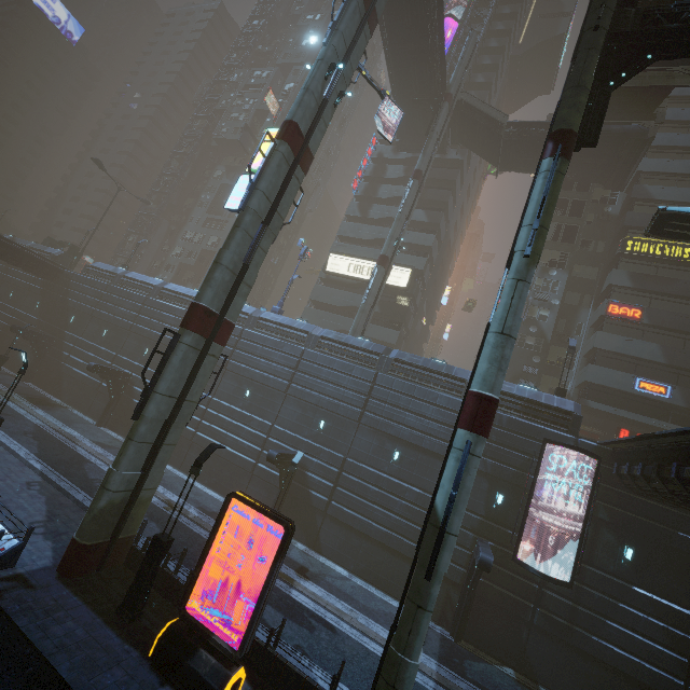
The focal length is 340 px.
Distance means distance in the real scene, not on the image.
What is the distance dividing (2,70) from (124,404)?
297 ft

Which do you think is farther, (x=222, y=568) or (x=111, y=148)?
(x=111, y=148)

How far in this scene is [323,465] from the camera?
22.8 metres

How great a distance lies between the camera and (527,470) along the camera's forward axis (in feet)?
63.1

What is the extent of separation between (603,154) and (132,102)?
8866 cm

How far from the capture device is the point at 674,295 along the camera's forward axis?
1113 inches

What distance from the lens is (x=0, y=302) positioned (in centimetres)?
4022

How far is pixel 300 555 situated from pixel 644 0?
3320cm

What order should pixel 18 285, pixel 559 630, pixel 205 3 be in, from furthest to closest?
pixel 205 3, pixel 18 285, pixel 559 630

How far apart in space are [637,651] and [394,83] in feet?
151

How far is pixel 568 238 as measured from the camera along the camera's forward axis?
33781 millimetres

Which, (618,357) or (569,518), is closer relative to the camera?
(569,518)

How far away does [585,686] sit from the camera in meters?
16.1

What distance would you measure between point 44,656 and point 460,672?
50.9 feet

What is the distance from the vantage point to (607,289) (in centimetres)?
3072

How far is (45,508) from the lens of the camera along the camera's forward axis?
14.9m

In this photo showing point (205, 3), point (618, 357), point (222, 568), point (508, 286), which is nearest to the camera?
point (508, 286)

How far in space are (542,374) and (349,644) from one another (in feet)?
89.5

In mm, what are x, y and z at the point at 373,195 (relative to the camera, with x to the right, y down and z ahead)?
(3574, -18679, 43156)

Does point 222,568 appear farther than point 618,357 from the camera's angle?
No

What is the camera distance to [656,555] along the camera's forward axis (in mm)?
16719

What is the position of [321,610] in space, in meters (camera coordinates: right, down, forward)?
(-1.04, 11.91, 15.46)

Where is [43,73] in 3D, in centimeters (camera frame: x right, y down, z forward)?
(-6709, -6037, 7681)
